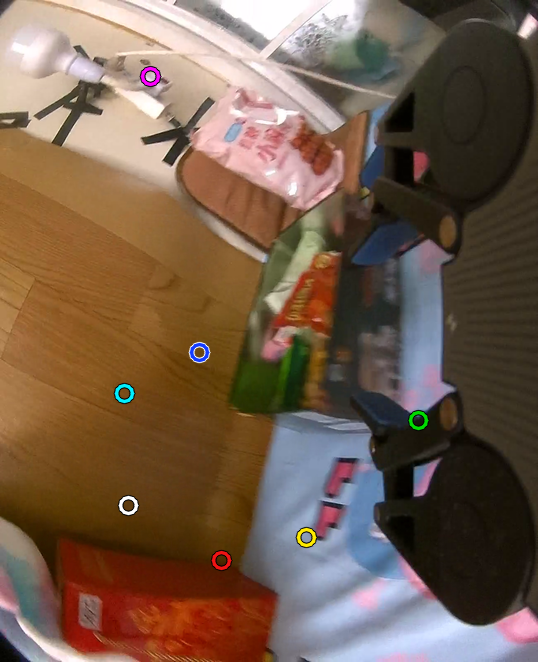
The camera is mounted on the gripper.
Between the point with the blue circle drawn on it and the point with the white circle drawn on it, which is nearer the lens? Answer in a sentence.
The point with the white circle drawn on it is closer.
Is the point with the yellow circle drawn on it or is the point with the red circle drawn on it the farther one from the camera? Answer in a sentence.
That's the point with the red circle drawn on it.
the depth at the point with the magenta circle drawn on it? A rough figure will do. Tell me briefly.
Roughly 12 inches from the viewpoint.
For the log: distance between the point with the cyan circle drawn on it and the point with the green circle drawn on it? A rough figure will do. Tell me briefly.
Roughly 12 inches in a straight line.
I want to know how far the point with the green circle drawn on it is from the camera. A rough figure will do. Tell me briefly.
Depth: 3 inches.
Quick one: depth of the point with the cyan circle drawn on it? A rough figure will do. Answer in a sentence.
It's 11 inches away.
